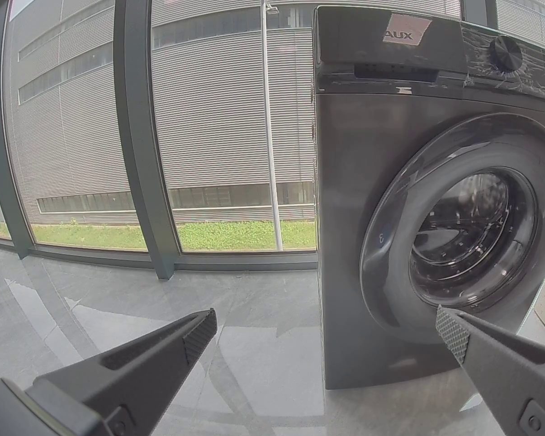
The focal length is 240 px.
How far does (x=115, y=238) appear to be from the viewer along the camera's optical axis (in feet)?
4.211

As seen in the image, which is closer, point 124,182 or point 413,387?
point 413,387

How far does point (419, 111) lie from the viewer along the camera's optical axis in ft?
0.841

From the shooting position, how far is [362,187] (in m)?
0.316

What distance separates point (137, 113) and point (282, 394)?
1117 mm

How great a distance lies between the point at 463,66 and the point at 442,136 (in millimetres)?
107

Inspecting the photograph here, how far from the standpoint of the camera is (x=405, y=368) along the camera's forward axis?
490mm

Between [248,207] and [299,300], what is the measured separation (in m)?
0.470

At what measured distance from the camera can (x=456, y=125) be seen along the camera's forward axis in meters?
0.250

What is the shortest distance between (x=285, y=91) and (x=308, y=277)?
2.640 ft

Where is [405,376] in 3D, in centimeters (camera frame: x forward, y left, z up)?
(50.6, -33.2, -44.2)

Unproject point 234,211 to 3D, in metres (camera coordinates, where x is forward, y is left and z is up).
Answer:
(1.111, 0.176, 0.027)

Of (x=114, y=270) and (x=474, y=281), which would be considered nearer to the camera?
(x=474, y=281)

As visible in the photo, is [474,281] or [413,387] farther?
[413,387]

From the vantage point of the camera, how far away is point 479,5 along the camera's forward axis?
18.17 inches

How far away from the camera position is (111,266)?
127.0 centimetres

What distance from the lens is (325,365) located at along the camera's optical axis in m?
0.500
